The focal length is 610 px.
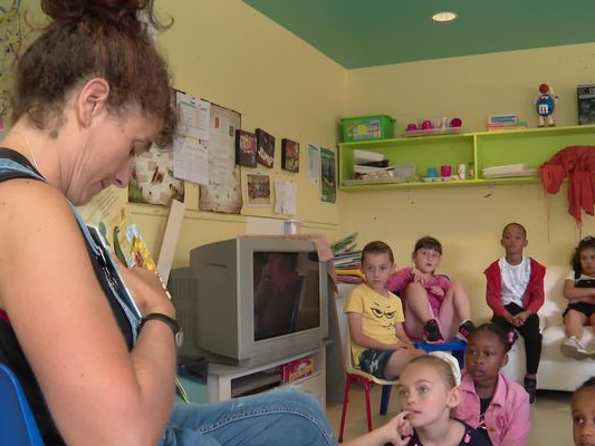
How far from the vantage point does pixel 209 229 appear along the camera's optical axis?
3242 mm

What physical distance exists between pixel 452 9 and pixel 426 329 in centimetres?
194

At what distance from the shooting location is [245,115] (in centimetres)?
357

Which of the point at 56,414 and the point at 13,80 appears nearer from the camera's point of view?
the point at 56,414

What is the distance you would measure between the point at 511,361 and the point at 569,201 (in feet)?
4.21

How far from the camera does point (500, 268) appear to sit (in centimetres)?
413

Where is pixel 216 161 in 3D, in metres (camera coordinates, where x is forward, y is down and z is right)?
(3.26, -0.33, -0.43)

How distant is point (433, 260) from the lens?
391 cm

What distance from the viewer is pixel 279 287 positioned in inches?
113

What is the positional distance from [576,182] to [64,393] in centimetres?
423

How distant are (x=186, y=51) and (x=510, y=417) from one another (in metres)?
2.23

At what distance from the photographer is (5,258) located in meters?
0.60

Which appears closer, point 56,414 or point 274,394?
point 56,414

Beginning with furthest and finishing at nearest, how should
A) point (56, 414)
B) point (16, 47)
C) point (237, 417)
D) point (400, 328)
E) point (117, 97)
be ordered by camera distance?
point (400, 328)
point (16, 47)
point (237, 417)
point (117, 97)
point (56, 414)

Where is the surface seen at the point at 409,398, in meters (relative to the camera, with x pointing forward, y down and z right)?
(1.77, 0.51, 0.32)

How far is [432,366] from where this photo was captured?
1.80 m

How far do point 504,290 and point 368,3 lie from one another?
2.06m

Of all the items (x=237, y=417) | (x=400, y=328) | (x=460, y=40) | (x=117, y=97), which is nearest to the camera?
(x=117, y=97)

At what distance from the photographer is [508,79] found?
4586 mm

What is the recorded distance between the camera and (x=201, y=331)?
2704mm

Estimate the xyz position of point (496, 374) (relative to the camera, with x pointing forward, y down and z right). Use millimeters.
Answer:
(2298, 569, 748)

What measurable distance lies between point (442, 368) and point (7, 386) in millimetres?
1420

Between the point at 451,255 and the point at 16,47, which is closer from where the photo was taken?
the point at 16,47
